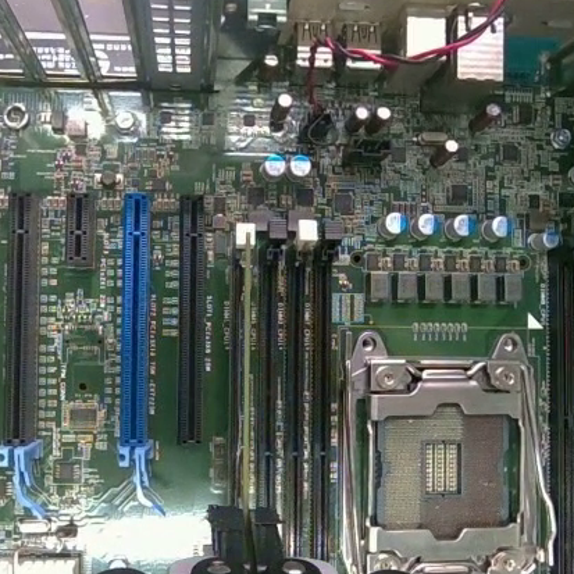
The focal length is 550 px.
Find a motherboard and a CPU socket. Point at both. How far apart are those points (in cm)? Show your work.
Motherboard: pixel (138, 316), depth ≈ 20.0 cm
CPU socket: pixel (444, 492), depth ≈ 20.6 cm
Gap in the image plane ≈ 13.3 cm
Depth gap = 20.6 − 20.0 = 0.6 cm
Total distance = √(gap in the image plane² + depth gap²) = √(13.3² + 0.6²) = 13.3 cm
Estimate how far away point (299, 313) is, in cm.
20.7
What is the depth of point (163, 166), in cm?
20.7
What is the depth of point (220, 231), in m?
0.207
